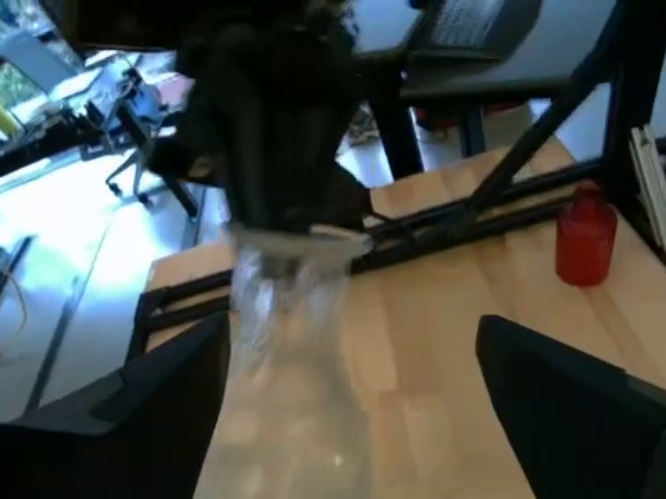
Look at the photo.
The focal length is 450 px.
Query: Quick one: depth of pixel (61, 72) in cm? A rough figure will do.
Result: 238 centimeters
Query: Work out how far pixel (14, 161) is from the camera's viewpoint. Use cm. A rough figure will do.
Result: 177 centimeters
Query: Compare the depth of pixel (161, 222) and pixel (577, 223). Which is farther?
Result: pixel (161, 222)
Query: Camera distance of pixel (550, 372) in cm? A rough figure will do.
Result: 8 centimeters
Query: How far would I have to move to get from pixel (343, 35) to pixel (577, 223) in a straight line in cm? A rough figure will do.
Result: 43 centimeters
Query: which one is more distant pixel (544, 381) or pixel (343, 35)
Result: pixel (343, 35)
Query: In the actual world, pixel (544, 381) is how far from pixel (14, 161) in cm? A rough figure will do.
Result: 219 centimeters
